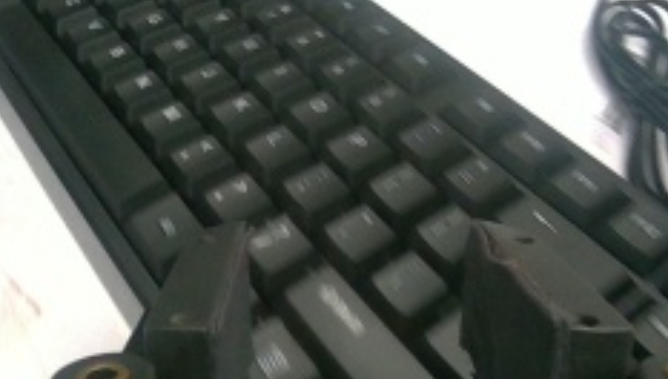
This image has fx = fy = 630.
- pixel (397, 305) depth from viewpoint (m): 0.145
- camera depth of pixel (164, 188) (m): 0.171
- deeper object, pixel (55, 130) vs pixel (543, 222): pixel (55, 130)
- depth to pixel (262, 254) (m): 0.154
